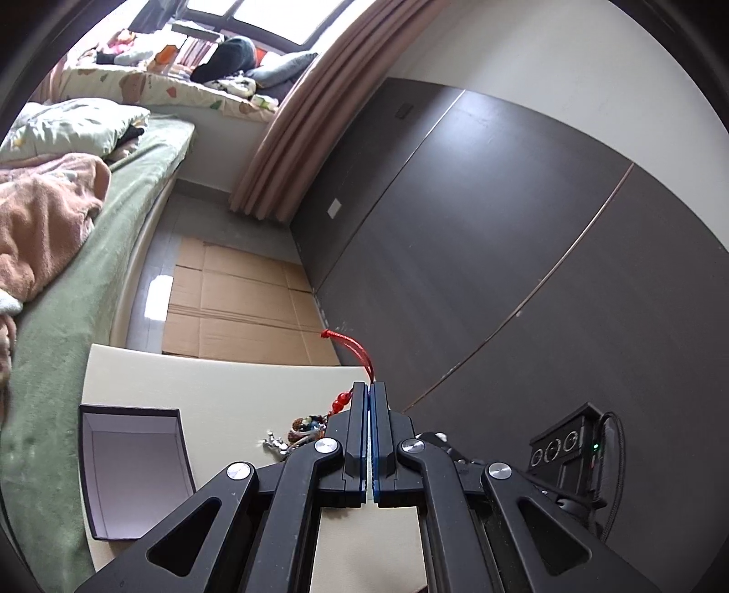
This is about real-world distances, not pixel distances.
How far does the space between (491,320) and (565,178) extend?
0.455m

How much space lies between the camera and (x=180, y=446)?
202 mm

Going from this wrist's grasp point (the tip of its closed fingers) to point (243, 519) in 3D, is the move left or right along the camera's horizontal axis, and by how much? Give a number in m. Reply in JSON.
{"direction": "left", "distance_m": 0.030}

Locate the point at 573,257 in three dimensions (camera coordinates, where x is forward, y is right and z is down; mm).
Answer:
(532, 499, -145)

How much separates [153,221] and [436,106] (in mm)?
1186

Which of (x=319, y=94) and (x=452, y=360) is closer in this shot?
(x=452, y=360)

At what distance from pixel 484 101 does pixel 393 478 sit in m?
1.162

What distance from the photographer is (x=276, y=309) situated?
3.777 ft

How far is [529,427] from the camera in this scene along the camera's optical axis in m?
0.561

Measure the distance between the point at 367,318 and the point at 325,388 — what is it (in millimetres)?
656

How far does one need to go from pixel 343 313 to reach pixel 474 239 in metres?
0.621

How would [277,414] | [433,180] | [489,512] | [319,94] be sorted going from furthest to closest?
1. [319,94]
2. [433,180]
3. [277,414]
4. [489,512]

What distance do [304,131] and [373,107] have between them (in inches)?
16.73

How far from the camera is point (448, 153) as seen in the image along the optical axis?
858mm

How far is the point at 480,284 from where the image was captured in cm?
72.9

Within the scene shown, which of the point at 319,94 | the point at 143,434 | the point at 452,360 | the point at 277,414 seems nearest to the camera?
the point at 143,434

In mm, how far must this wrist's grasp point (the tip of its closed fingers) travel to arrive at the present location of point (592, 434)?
198

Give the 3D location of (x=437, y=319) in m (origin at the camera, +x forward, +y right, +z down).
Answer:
(0.821, 0.212, 0.005)

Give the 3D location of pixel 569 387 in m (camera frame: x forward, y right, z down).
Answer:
(0.505, 0.463, 0.161)

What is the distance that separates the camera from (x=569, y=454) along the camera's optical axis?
16.4cm

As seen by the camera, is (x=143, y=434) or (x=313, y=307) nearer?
(x=143, y=434)

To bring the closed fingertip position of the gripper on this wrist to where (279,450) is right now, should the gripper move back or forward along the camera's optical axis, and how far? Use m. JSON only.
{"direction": "forward", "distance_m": 0.161}

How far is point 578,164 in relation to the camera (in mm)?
510

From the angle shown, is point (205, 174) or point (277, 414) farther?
point (205, 174)

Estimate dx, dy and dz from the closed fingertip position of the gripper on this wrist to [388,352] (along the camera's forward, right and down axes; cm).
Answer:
(81.9, 7.6, 8.4)

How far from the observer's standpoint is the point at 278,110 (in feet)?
3.724

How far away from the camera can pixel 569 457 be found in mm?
163
